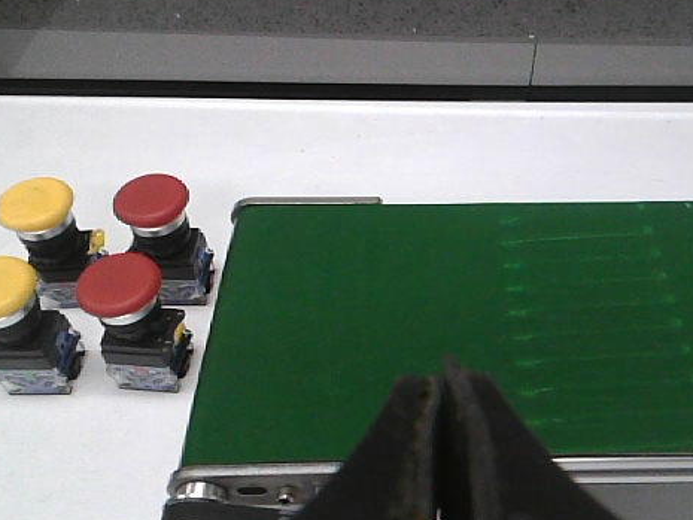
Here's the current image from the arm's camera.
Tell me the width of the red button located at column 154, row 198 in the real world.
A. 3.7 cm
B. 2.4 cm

A

